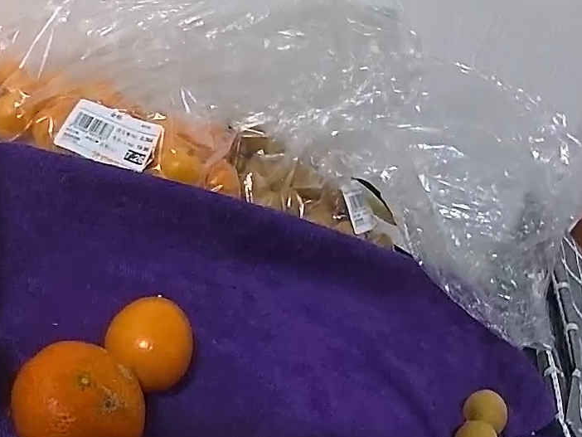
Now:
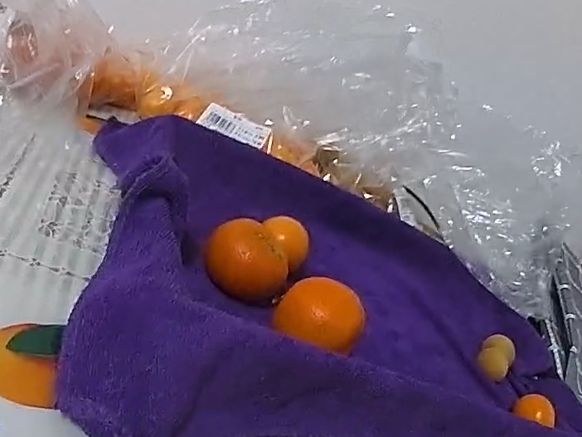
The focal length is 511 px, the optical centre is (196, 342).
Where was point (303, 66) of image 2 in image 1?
[209, 30]
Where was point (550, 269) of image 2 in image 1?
[546, 270]
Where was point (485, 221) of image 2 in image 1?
[464, 216]
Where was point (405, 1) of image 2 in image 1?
out of view
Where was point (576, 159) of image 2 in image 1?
out of view
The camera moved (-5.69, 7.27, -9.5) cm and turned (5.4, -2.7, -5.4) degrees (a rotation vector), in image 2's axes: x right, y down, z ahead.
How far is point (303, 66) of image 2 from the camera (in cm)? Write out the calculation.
Match in image 1: (209, 30)
Lens distortion: too large to triangulate
Depth: about 41.7 cm
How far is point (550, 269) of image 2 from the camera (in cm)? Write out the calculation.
Match in image 1: (546, 270)
Lens distortion: too large to triangulate
Depth: about 40.9 cm
